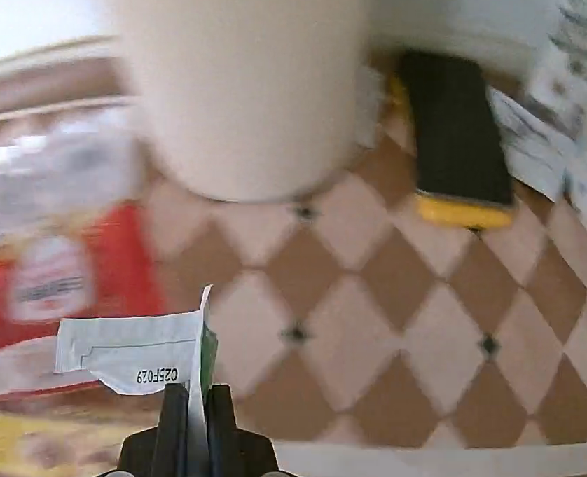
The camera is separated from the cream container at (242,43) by 18.6cm.
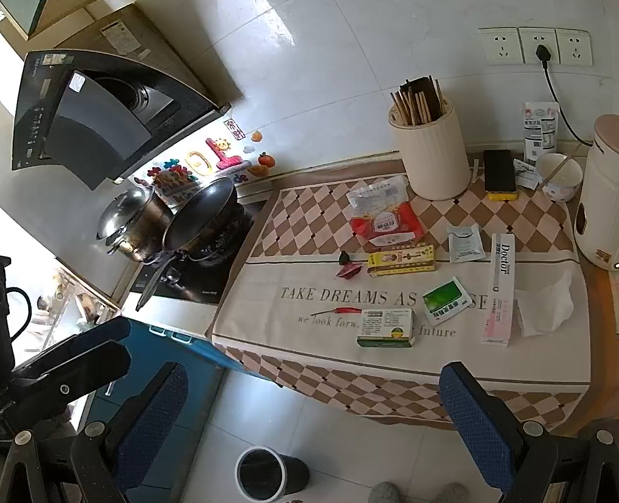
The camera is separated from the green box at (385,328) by 50.0cm.
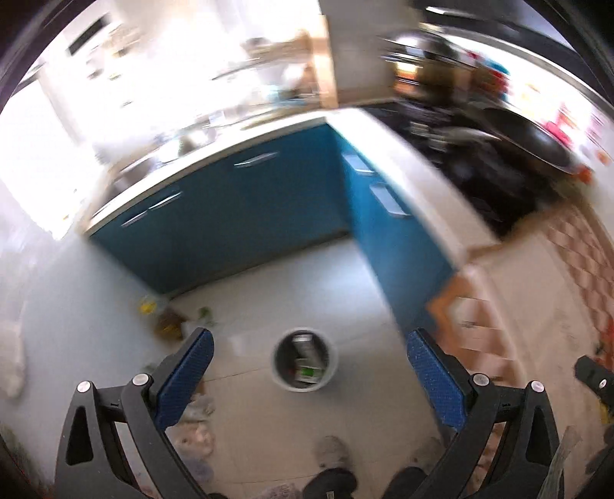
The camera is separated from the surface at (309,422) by 84.2cm.
